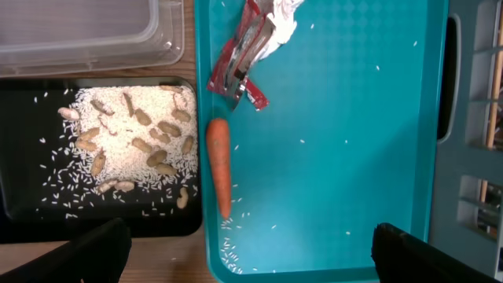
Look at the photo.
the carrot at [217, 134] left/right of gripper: Left.
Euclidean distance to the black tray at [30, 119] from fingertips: 13.7 inches.
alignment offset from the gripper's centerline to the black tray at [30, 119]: Left 10.7 inches / down 1.5 inches.
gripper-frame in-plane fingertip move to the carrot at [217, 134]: Left 1.6 inches / down 2.0 inches.
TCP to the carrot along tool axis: 7.9 inches.
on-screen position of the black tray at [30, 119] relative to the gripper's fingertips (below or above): Above.
